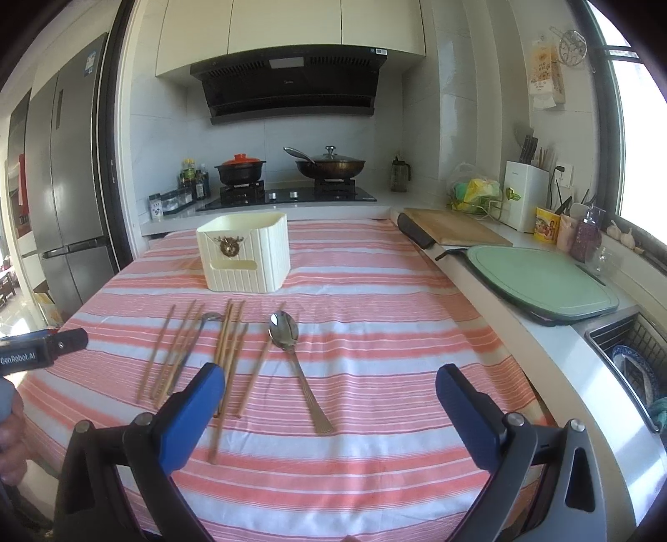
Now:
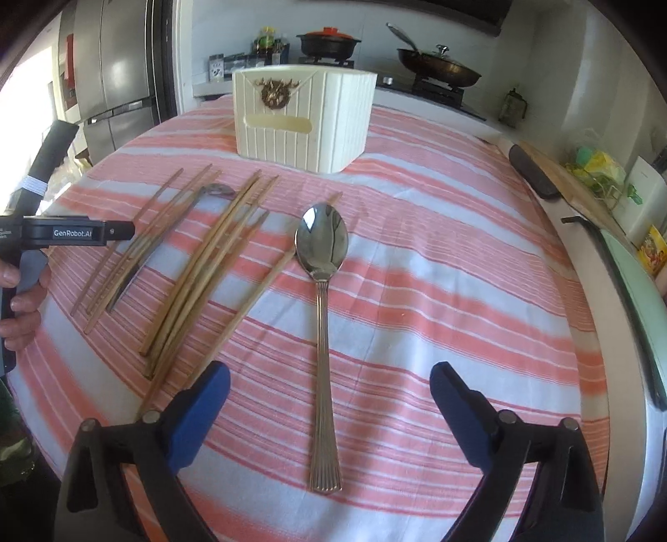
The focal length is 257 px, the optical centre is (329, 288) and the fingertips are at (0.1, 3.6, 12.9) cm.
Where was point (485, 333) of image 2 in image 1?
[387, 346]
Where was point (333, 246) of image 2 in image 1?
[290, 331]
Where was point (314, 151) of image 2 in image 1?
[261, 280]
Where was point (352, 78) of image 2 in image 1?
[273, 227]
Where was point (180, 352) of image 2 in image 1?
[229, 400]
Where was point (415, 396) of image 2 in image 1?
[354, 383]
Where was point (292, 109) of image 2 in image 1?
[242, 255]
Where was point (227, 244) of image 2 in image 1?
[233, 345]
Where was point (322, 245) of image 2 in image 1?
[285, 332]
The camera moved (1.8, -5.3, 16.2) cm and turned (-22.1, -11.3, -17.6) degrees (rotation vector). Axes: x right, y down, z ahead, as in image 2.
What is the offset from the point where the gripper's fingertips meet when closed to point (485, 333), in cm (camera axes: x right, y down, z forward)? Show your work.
Same point in image 1: (387, 346)
Lens distortion: large, but it has little effect on this depth
Corrected for the turn = (387, 346) rotated by (22.1, 11.3, 17.6) degrees = (435, 271)
Disparity in y = 271 - 333 = -62 px
Pixels from centre = 271 - 288 = -17 px
Depth = (focal length * move down - pixels from centre * move ahead) / disparity = (257 * (-5.3) - (-17) * 16.2) / (-62) = (-1362.1 - (-275.4)) / (-62) = -1086.7 / (-62) = 17.5 cm
Right of the camera ≈ 12.4 cm
Down from the camera ≈ 3.6 cm
From the fingertips = (right, down, depth) - fingertips = (12.4, 3.6, 17.5) - (0.1, 3.6, 12.9) = (12.3, 0.0, 4.6) cm
If I closed now, would that point be between the fingertips? no
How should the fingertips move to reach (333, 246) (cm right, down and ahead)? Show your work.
Same point in image 1: (290, 331)
Lens distortion: small
Corrected for the turn = (290, 331) rotated by (22.1, 11.3, 17.6) degrees = (345, 226)
Disparity in y = 226 - 246 = -20 px
Pixels from centre = 226 - 288 = -62 px
Depth = (focal length * move down - pixels from centre * move ahead) / disparity = (257 * (-5.3) - (-62) * 16.2) / (-20) = (-1362.1 - (-1004.4)) / (-20) = -357.7 / (-20) = 17.9 cm
Right of the camera = (x - centre x) * depth / focal length = (333 - 329) * 17.9 / 257 = 0.3 cm
Down from the camera = (y - centre y) * depth / focal length = (246 - 288) * 17.9 / 257 = -2.9 cm
From the fingertips = (right, down, depth) - fingertips = (0.3, -2.9, 17.9) - (0.1, 3.6, 12.9) = (0.2, -6.5, 5.0) cm
If I closed now, would that point be between the fingertips? no
